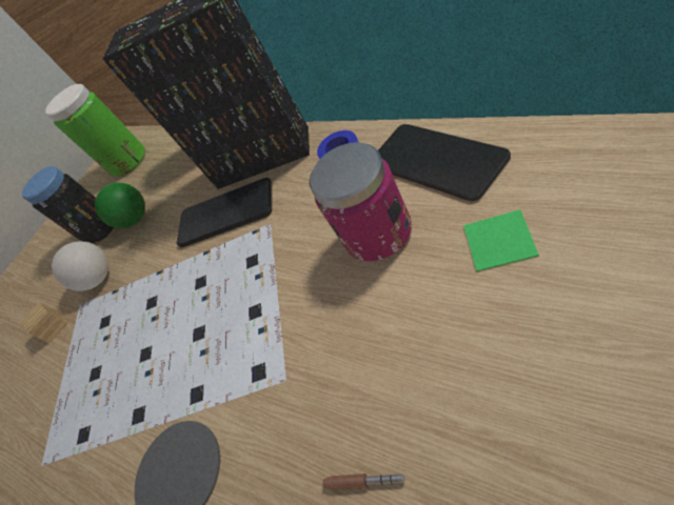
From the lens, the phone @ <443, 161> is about 49.9 cm away.
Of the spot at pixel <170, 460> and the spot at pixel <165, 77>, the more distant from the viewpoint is the spot at pixel <165, 77>.
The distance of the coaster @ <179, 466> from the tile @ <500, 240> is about 36.4 cm.
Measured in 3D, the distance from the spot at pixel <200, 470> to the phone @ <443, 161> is 39.2 cm.
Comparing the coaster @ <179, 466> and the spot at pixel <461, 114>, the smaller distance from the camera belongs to the coaster @ <179, 466>.
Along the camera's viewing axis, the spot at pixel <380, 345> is 41.4 cm out.
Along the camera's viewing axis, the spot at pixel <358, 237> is 43.2 cm out.
